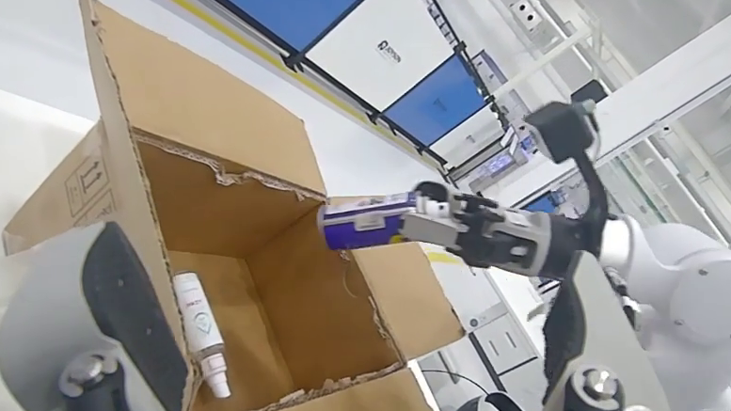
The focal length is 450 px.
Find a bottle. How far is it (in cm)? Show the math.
Pixel: (203, 331)
Opposite edges: (187, 272), (219, 398)
Size in pixels = √((219 − 187)² + (398 − 272)²) = 130 px
Real size ≈ 13.6 cm
Depth = focal length × real size / size in pixels = 450 × 13.6 / 130 = 47.1 cm
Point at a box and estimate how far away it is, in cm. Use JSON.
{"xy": [263, 302], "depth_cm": 60.8}
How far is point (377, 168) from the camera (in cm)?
368.6
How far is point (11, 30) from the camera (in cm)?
138.7
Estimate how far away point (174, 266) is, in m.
0.524
